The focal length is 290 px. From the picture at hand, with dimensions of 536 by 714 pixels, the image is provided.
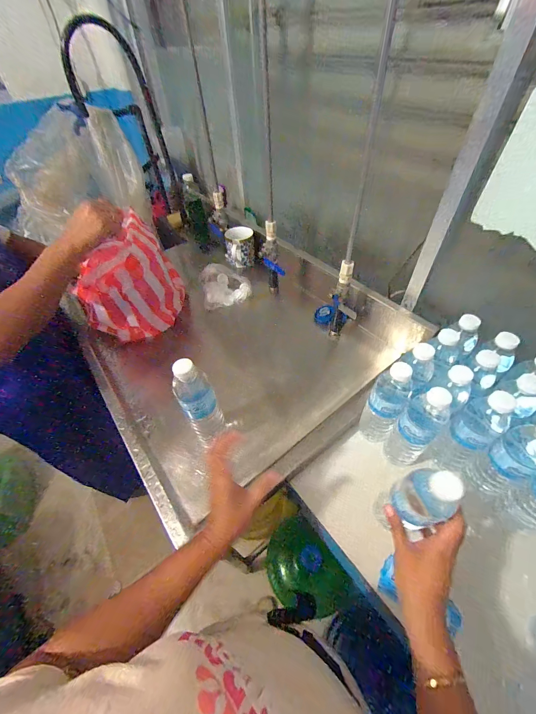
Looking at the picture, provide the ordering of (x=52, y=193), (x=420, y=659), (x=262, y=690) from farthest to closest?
(x=52, y=193), (x=420, y=659), (x=262, y=690)

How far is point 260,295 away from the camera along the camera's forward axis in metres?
0.852

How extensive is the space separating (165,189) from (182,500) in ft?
3.769

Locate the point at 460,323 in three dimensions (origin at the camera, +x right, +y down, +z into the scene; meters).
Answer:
(0.353, -0.061, 0.527)

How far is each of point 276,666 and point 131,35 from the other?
1.750 m

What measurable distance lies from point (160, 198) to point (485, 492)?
1.356m

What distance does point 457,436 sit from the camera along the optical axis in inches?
18.99

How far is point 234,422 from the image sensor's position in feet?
1.961

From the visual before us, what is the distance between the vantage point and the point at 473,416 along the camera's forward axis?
0.466 m

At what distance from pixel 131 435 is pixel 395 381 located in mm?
510

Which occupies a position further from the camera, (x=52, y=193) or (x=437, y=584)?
(x=52, y=193)

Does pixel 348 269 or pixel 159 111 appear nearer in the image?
pixel 348 269

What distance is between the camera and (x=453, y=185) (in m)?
0.464

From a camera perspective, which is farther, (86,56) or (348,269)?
(86,56)

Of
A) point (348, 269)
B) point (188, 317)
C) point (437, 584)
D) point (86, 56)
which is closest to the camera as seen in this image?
point (437, 584)

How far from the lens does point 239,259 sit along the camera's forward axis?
0.899 m

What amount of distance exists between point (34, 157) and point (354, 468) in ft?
4.021

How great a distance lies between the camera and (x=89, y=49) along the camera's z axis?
1088 millimetres

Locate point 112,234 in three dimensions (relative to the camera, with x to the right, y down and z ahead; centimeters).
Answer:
(-32.2, -25.4, 59.3)

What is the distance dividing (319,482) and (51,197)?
1207 millimetres

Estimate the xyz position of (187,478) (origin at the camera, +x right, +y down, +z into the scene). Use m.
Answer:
(-0.147, 0.221, 0.522)

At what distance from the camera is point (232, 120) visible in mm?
868

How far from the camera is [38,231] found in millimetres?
1014
